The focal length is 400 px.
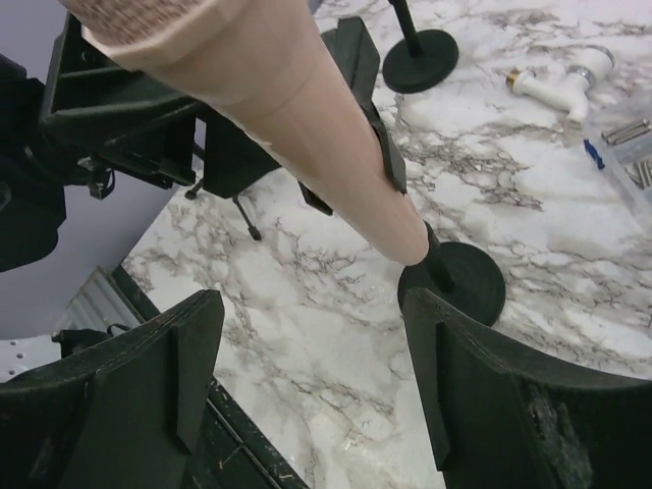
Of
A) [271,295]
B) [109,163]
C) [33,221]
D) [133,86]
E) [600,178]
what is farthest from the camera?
[271,295]

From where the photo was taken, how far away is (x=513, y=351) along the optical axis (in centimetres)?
8.4

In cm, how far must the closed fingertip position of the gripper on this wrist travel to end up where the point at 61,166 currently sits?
21.8

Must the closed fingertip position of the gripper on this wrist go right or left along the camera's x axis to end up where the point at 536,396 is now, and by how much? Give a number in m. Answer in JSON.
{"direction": "right", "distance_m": 0.035}

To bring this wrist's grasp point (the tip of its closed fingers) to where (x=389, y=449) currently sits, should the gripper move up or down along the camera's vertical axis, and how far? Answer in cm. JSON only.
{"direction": "down", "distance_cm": 18.0}

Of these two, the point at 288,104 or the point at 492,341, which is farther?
the point at 288,104

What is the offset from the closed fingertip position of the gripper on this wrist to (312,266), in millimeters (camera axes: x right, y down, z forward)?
(-15, 6, 371)

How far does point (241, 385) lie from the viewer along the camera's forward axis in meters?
0.494

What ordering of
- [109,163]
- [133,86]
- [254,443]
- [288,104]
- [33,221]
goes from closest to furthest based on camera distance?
1. [288,104]
2. [133,86]
3. [109,163]
4. [33,221]
5. [254,443]

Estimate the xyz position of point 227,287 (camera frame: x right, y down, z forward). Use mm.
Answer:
(-144, 59, 571)

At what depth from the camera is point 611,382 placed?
2.41 inches

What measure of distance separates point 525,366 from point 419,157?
1.539 ft

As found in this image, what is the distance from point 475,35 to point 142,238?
62.8cm

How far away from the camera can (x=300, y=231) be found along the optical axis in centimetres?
55.4

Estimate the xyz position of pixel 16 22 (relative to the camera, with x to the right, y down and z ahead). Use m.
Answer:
(-0.404, -0.290, 0.513)

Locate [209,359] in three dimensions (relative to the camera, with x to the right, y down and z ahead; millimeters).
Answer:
(-39, 37, 131)

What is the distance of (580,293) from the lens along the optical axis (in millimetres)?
372

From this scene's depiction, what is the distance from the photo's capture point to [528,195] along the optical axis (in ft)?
1.417

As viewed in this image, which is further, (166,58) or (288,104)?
(288,104)

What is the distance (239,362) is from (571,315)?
14.82 inches

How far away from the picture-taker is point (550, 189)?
42.4 centimetres

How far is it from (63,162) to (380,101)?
1.450 feet

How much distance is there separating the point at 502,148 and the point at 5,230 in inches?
18.92

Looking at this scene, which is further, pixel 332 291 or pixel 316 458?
pixel 332 291

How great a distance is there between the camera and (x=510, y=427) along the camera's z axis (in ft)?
0.209

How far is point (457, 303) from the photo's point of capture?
1.327 feet

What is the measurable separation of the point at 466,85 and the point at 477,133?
0.086 metres
